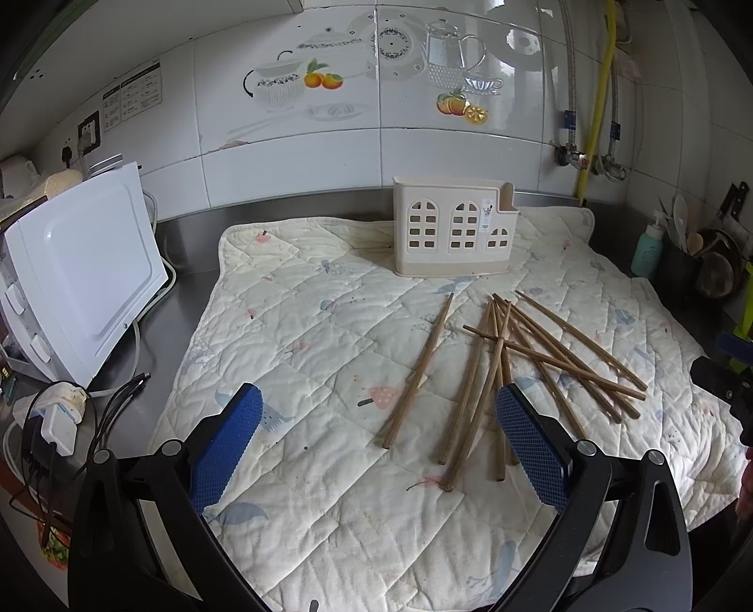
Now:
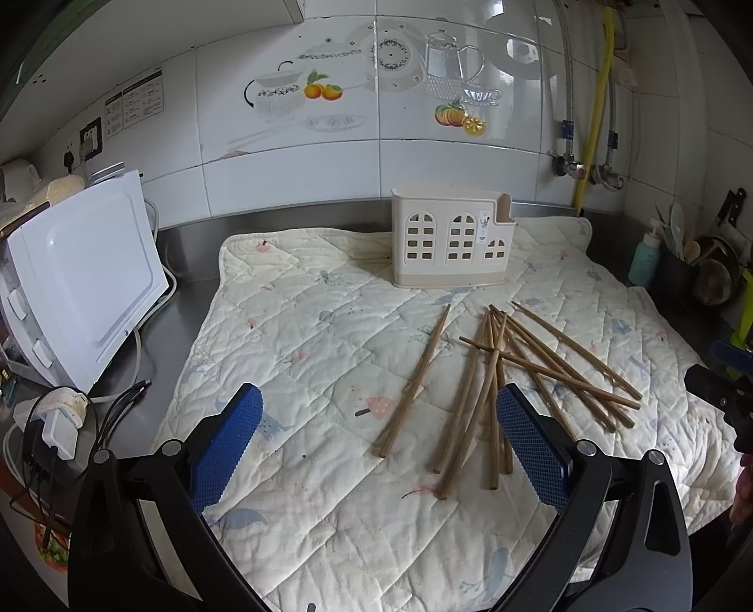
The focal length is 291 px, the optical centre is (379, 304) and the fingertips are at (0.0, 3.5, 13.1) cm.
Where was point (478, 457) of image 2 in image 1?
[484, 448]
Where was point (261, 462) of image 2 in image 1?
[262, 454]
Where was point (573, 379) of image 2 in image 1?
[579, 368]
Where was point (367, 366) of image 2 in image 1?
[369, 356]
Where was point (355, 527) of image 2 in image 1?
[359, 520]
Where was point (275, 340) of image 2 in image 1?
[276, 330]
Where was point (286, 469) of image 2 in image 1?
[288, 462]
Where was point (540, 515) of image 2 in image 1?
[547, 509]
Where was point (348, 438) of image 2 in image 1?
[351, 429]
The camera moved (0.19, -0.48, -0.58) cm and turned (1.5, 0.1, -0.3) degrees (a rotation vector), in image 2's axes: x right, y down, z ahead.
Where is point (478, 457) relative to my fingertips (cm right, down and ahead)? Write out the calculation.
Match in image 1: (484, 448)
Lens distortion: too large to triangulate
Estimated depth ≈ 21.1 cm
Right of the camera ≈ 8.4 cm
Down from the camera ≈ 12.9 cm
From the fingertips = (right, down, depth) − fingertips = (8.4, 12.9, 21.1) − (0.0, 3.5, 13.1) = (8.4, 9.4, 8.0) cm
Between the fingers? no
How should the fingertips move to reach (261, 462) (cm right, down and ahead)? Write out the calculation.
Match in image 1: (262, 454)
Lens distortion: too large to triangulate
Estimated depth ≈ 20.6 cm
Right of the camera ≈ -10.1 cm
Down from the camera ≈ 13.4 cm
From the fingertips = (right, down, depth) − fingertips = (-10.1, 13.4, 20.6) − (0.0, 3.5, 13.1) = (-10.1, 9.9, 7.5) cm
Between the fingers? no
